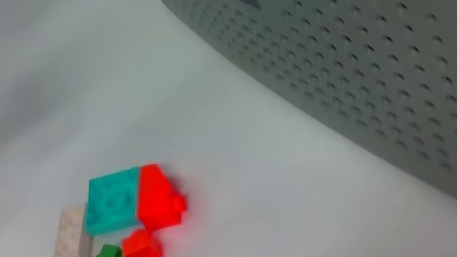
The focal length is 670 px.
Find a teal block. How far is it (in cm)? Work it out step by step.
Pixel: (112, 192)
Opposite edges: (111, 231), (113, 174)
Size in pixels = √((113 - 111)² + (231 - 174)²) = 57 px
Actual size ≈ 3.1 cm
Distance = focal length × actual size / size in pixels = 670 × 3.1 / 57 = 36.4 cm
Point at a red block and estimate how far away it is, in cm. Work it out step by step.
Pixel: (141, 249)
Opposite edges: (123, 256), (156, 240)
Size in pixels = √((156 - 123)² + (256 - 240)²) = 37 px
Actual size ≈ 1.8 cm
Distance = focal length × actual size / size in pixels = 670 × 1.8 / 37 = 32.6 cm
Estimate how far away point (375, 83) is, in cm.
25.3
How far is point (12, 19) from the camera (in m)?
0.539
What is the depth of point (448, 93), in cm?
22.0
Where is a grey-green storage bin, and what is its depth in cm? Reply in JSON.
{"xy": [376, 18], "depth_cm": 21.8}
